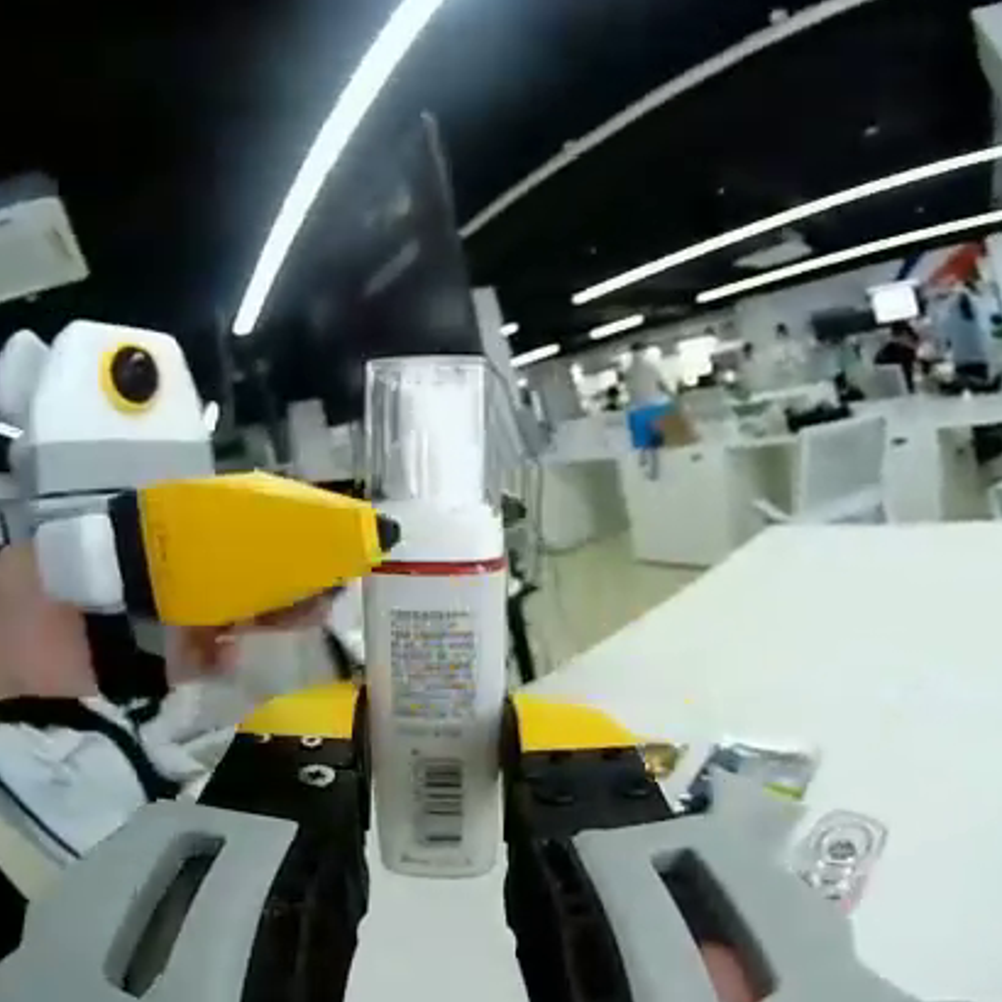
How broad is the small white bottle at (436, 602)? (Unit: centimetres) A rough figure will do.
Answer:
3
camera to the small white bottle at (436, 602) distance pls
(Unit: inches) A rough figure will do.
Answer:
4
